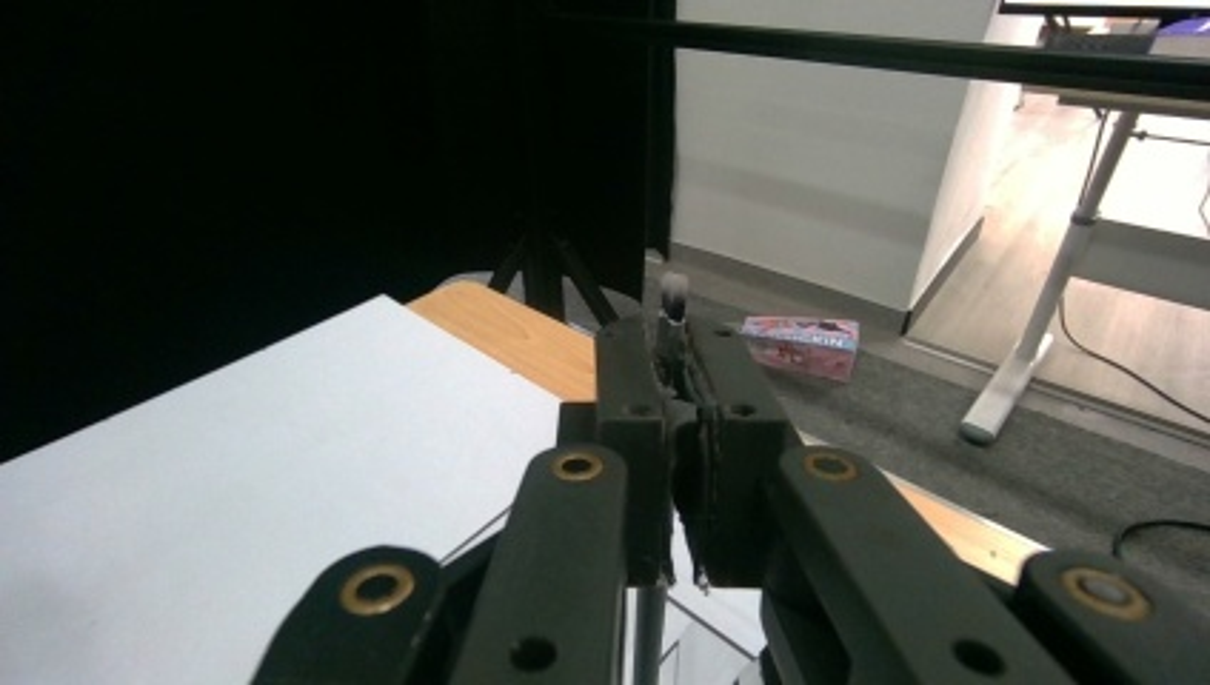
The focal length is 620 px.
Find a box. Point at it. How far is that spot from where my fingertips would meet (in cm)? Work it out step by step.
Where the fingertips would meet: at (652, 377), depth: about 11.2 cm
Box: at (794, 343), depth: about 146.4 cm
Forward = object depth - fingertip depth = 146.4 - 11.2 = 135.2 cm
Right of the fingertips: about 44.2 cm
Down from the fingertips: about 0.0 cm
Total distance = sqrt(forward^2 + right^2 + down^2) = sqrt(135.2^2 + 44.2^2 + 0.0^2) = 142.2 cm
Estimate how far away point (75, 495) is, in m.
0.413
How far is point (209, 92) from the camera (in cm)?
99.7
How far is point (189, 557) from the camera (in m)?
0.370
